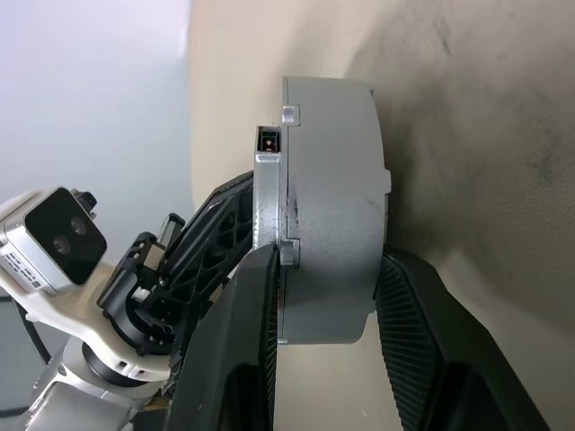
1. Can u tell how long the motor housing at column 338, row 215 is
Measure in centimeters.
The longest measurement of the motor housing at column 338, row 215 is around 7.7 centimeters.
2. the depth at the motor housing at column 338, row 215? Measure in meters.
The camera is separated from the motor housing at column 338, row 215 by 0.086 meters.
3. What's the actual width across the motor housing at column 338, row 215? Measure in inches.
The real width of the motor housing at column 338, row 215 is roughly 1.3 inches.
